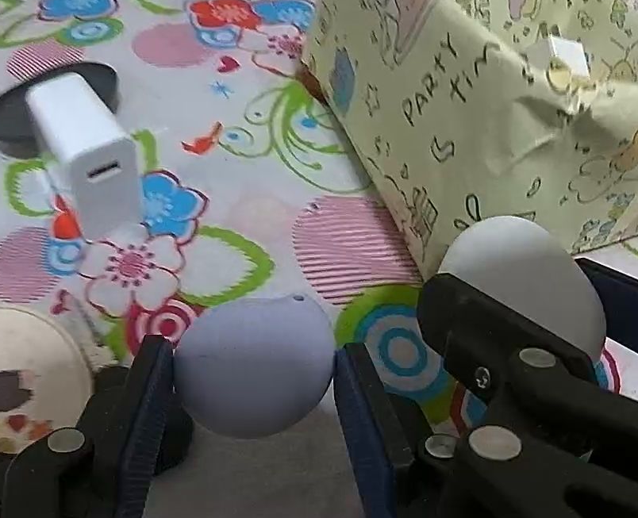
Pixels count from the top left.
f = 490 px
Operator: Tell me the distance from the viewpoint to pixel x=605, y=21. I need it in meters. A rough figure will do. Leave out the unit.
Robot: 0.26
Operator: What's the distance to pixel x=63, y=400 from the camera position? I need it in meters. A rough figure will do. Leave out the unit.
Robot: 0.13
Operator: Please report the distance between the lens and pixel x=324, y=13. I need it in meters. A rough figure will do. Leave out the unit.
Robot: 0.23
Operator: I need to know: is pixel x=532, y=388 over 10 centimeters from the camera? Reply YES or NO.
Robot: NO
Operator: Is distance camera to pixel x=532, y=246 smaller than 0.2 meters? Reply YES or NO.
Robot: YES
